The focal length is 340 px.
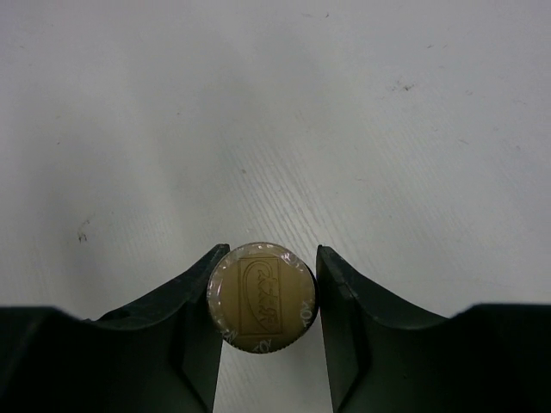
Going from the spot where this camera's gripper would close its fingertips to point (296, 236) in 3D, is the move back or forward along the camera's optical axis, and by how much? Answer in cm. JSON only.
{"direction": "forward", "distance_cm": 9.0}

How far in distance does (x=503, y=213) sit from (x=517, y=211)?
0.034 ft

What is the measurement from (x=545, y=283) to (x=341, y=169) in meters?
0.153

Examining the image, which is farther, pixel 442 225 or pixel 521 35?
pixel 521 35

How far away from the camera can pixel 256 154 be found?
25.7cm

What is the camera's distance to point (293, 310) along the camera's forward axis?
0.279 ft

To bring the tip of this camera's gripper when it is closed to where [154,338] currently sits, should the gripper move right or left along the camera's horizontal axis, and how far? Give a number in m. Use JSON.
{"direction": "left", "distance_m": 0.017}

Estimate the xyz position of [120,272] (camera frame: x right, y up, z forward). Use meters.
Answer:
(-0.108, -0.048, 0.240)

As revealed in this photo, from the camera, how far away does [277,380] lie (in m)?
0.215

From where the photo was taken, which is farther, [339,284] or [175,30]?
[175,30]

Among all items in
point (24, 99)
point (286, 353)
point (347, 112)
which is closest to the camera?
point (286, 353)

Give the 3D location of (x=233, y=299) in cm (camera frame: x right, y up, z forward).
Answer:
(-1.0, -2.4, 8.4)

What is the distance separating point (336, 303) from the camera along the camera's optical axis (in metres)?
0.083

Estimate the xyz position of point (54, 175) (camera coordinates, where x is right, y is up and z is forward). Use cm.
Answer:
(-17.1, 2.4, 26.4)

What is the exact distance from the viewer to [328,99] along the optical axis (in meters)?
0.266

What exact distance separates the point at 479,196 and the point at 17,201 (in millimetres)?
345

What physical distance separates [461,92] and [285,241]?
0.180 meters

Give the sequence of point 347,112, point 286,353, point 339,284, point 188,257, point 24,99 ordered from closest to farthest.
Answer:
1. point 339,284
2. point 286,353
3. point 188,257
4. point 347,112
5. point 24,99

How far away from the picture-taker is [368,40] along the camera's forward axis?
27.8cm

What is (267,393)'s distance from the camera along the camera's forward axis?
0.700ft

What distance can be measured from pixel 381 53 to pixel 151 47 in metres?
0.194

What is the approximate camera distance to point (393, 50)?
0.274 meters

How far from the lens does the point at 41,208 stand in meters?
0.257

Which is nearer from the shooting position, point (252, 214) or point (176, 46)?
point (252, 214)

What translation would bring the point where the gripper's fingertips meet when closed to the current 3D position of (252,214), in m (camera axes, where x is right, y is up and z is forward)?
(-0.014, 0.014, 0.096)

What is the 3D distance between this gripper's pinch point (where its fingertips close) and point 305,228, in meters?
0.094

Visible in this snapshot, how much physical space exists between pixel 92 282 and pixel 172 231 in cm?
6.7
